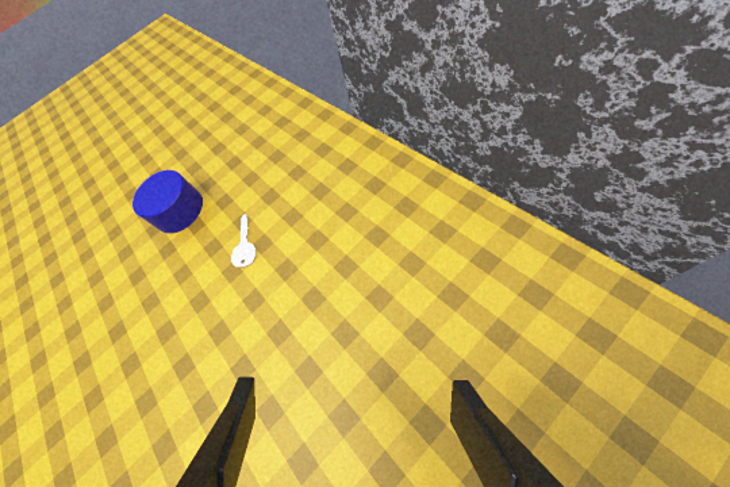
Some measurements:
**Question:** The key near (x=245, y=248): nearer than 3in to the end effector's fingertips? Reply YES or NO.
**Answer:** NO.

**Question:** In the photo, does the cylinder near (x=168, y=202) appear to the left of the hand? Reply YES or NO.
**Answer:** YES.

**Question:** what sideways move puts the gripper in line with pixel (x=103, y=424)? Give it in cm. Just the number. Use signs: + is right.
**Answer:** -15.6

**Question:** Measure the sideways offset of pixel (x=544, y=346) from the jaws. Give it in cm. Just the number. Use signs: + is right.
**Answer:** 10.8

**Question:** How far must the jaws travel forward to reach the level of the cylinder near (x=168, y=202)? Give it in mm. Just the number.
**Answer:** 160

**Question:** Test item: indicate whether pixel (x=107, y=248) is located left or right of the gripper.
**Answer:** left

